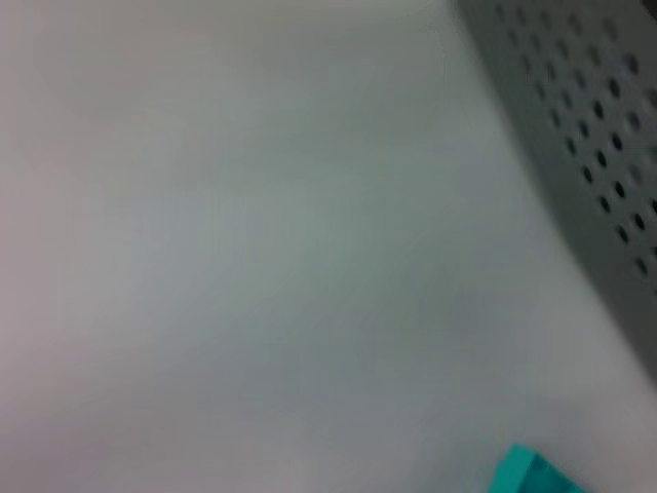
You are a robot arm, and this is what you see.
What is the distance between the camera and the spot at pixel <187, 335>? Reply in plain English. Around 21.8 centimetres.
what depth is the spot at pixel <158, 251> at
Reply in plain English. The spot at pixel <158, 251> sits about 22.7 centimetres away.
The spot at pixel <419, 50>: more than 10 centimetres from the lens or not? yep
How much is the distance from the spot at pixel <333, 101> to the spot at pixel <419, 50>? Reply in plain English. About 4.1 centimetres apart.
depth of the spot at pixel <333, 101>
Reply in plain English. Somewhere near 24.5 centimetres.
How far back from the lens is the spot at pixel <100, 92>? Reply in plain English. That's 24.8 centimetres.
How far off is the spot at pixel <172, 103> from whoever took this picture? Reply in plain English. It's 24.6 centimetres away.
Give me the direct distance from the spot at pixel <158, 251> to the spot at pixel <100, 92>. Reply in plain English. About 7.2 centimetres.
